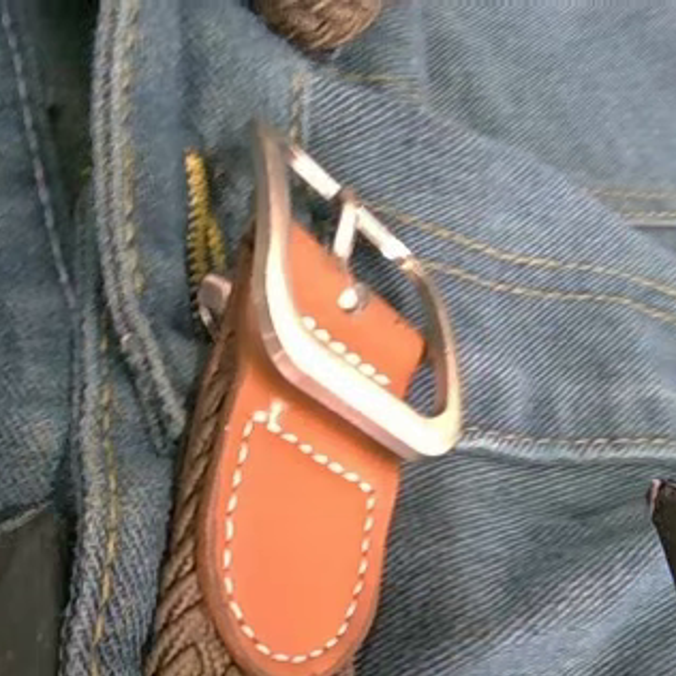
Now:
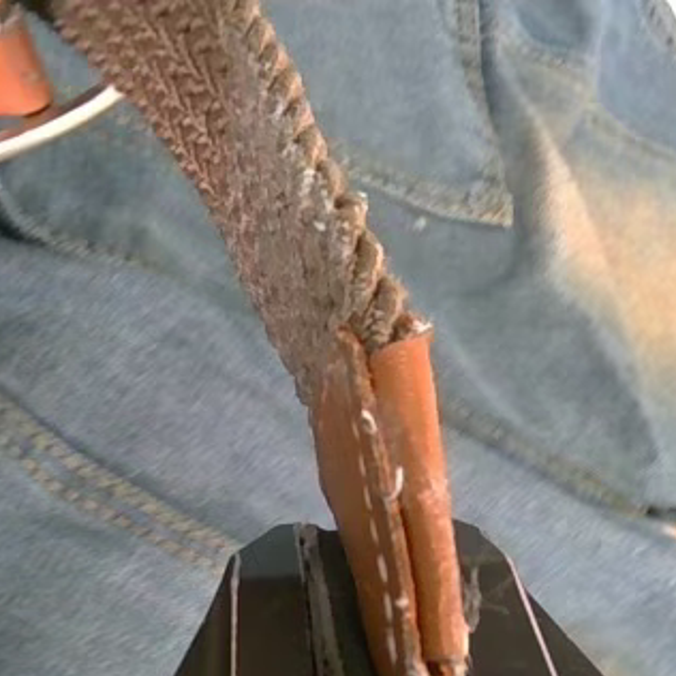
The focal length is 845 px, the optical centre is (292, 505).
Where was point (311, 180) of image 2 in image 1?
moved
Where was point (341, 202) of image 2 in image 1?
moved
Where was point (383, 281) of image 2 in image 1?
moved
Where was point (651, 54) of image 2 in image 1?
out of view
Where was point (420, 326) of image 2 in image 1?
moved
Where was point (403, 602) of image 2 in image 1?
moved
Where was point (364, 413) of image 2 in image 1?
moved
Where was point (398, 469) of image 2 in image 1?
moved
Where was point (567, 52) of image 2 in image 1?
out of view
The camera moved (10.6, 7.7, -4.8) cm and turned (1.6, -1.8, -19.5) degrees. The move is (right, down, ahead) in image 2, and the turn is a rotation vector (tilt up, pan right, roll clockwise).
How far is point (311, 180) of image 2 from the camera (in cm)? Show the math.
Match in image 1: it moved, so can't triangulate
Estimated depth ≈ 7.3 cm
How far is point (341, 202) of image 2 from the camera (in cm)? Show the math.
Match in image 1: it moved, so can't triangulate
Estimated depth ≈ 7.0 cm
